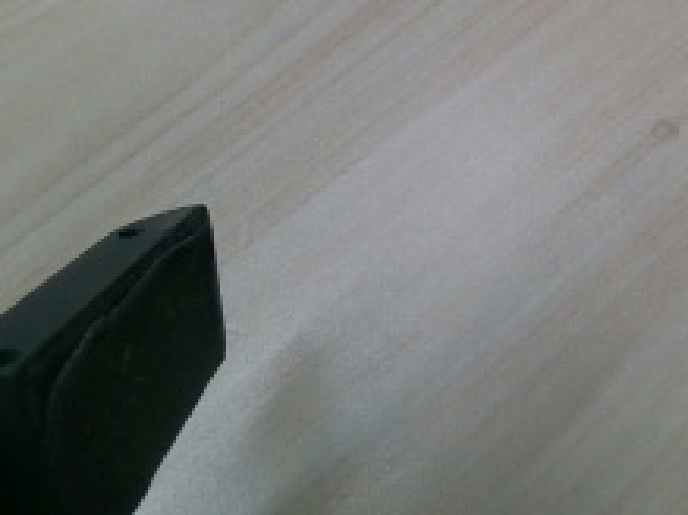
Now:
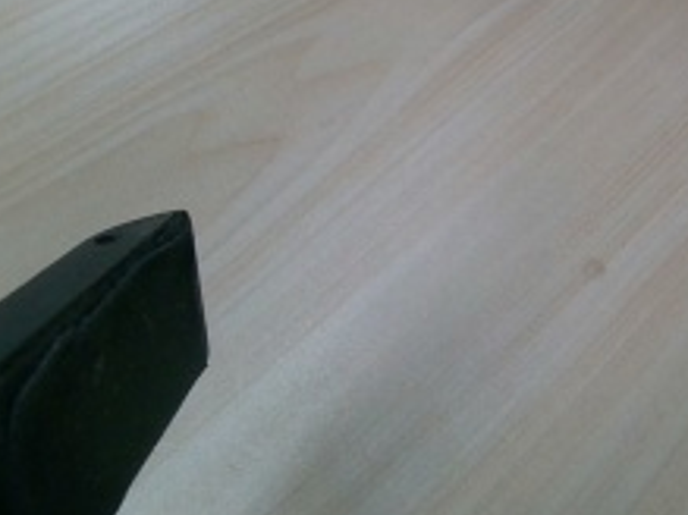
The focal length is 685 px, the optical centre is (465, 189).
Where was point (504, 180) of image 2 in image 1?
[560, 28]
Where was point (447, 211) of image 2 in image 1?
[492, 60]
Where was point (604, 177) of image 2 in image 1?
[681, 29]
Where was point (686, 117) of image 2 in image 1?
out of view
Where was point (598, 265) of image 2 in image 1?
[670, 127]
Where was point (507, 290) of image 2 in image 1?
[560, 150]
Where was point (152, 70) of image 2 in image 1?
out of view
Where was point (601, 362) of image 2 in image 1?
[671, 237]
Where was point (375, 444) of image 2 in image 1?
[398, 314]
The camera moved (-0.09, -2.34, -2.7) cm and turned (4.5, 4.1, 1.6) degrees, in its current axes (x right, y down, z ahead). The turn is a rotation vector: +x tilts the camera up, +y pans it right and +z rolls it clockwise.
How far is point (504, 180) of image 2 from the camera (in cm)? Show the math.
Same point in image 1: (560, 28)
Lens distortion: small
Corrected for the turn = (560, 28) rotated by (-4.5, -4.1, -1.6) degrees = (506, 83)
Parallax in y = 83 - 180 = -97 px
Pixels from centre = 83 - 189 = -106 px
Depth = (focal length × move down - pixels from centre × move ahead) / parallax = (685 × (-2.34) - (-106) × (-2.7)) / (-97) = (-1602.9 - 286.2) / (-97) = -1889.1 / (-97) = 19.5 cm
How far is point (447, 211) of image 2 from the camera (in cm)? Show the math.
Same point in image 1: (492, 60)
Lens distortion: small
Corrected for the turn = (492, 60) rotated by (-4.5, -4.1, -1.6) degrees = (440, 115)
Parallax in y = 115 - 211 = -96 px
Pixels from centre = 115 - 189 = -74 px
Depth = (focal length × move down - pixels from centre × move ahead) / parallax = (685 × (-2.34) - (-74) × (-2.7)) / (-96) = (-1602.9 - 199.8) / (-96) = -1802.7 / (-96) = 18.8 cm
